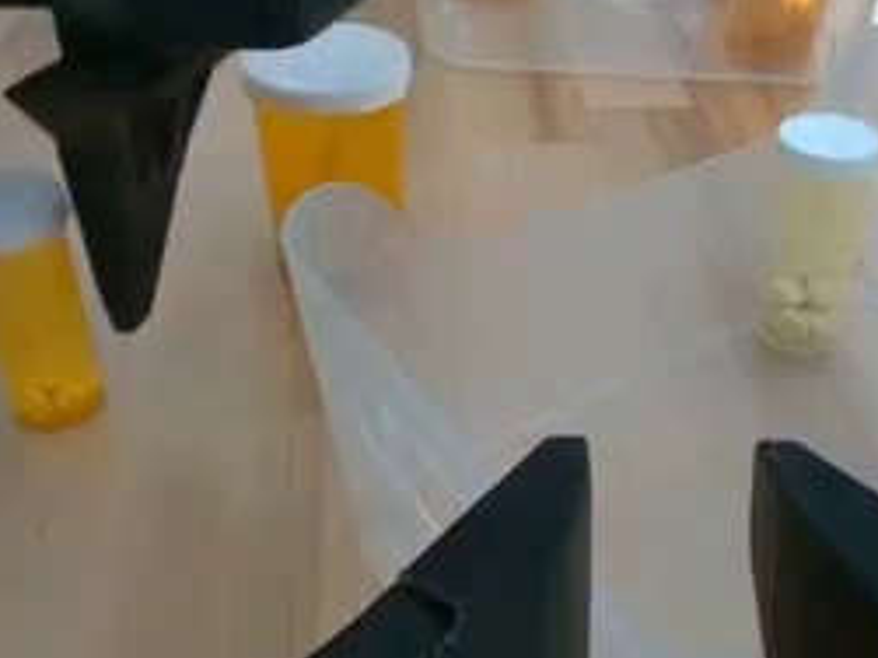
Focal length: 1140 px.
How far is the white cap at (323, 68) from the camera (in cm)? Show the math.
Physical size ≈ 4.5 cm
Endpoints: (243, 68), (411, 68)
Size in the image = 411 - 243 = 168 px
Depth = focal length · physical size / size in the image = 1140 · 4.5 / 168 = 30.5 cm
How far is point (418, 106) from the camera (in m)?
0.440
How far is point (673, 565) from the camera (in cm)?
26.0
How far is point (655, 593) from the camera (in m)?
0.253
